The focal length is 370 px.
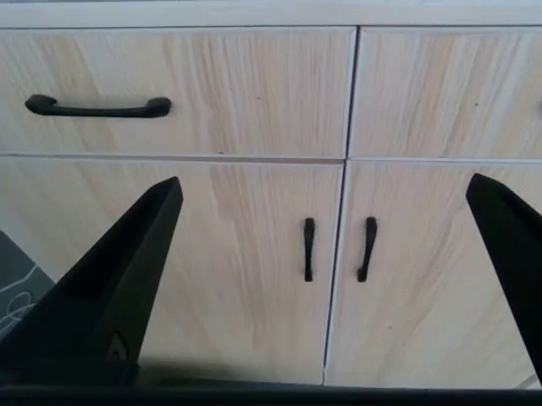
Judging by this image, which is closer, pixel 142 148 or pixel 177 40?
pixel 177 40

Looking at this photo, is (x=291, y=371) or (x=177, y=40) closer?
(x=177, y=40)

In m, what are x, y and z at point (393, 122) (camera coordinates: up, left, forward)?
(0.081, -0.124, 0.367)

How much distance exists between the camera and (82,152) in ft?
1.429

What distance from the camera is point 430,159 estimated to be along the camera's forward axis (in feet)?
1.341

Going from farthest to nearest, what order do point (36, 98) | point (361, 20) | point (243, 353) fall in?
1. point (243, 353)
2. point (36, 98)
3. point (361, 20)

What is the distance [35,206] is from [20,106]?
0.619 feet

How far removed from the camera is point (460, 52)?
0.302 metres

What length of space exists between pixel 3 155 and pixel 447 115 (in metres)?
0.494

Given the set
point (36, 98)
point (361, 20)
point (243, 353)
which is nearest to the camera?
point (361, 20)

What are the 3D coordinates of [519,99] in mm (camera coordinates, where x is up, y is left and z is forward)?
(99, -237, 335)

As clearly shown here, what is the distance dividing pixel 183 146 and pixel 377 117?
0.688ft

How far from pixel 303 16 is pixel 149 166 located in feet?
0.820

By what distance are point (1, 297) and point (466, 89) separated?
150.6cm

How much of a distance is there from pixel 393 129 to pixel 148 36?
24.3 centimetres

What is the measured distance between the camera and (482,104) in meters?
0.344

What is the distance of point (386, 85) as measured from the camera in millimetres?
333

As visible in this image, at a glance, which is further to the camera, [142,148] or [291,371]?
[291,371]

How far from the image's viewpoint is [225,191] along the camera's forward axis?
1.553 ft

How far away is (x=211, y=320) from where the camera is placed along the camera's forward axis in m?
0.722

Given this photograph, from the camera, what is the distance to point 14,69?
0.353 meters

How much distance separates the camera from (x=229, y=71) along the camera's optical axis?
13.13 inches

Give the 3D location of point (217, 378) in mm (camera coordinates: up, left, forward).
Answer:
(-453, 136, 965)
